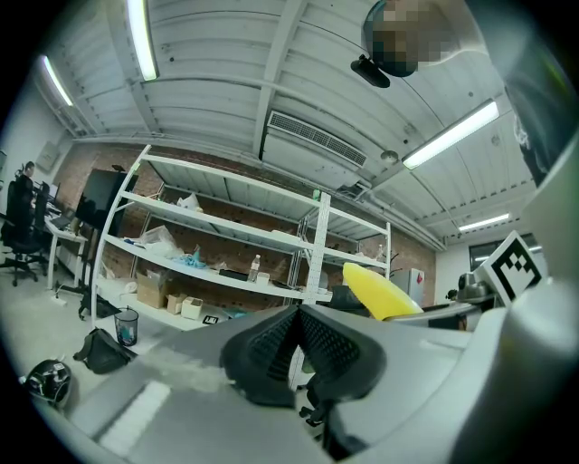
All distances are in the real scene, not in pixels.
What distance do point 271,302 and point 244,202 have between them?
1202mm

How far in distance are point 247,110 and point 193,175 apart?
3.326 feet

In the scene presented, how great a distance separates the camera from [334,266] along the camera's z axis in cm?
180.8

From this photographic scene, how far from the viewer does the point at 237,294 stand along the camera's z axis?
1.391 m

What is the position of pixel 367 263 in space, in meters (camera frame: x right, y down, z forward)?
(0.765, 0.298, 1.268)

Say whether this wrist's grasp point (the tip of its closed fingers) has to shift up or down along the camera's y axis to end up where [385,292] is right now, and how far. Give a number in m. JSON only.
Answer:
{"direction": "down", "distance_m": 0.019}

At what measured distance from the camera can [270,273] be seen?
154.8cm

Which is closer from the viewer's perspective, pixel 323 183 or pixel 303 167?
pixel 303 167

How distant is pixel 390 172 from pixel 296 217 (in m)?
1.457

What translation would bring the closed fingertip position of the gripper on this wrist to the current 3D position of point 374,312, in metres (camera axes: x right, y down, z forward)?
(0.102, 0.051, 0.041)

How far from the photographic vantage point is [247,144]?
174.7 cm

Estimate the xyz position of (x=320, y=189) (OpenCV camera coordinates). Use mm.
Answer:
(407, -634, 1884)

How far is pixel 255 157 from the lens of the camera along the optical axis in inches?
65.64

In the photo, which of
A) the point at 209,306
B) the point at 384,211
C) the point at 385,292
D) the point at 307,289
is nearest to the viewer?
the point at 385,292

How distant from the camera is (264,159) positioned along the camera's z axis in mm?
1637

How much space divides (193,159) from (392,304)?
2.320 metres

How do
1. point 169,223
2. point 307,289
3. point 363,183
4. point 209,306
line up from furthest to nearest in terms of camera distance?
point 363,183
point 169,223
point 209,306
point 307,289

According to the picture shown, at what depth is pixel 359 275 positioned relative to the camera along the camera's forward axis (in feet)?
0.578

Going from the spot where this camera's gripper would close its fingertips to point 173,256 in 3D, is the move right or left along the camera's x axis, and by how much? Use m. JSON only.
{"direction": "left", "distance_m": 0.990}

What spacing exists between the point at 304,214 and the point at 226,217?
35.67 inches

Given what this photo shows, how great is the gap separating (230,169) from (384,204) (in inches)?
90.86

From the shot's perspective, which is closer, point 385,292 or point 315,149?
point 385,292

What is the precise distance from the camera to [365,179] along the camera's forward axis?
1.772m

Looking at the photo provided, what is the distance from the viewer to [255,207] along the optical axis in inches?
62.27

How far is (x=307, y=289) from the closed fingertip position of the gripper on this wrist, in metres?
1.007

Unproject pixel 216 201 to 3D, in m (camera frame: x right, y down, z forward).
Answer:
(-0.909, -0.388, 1.492)
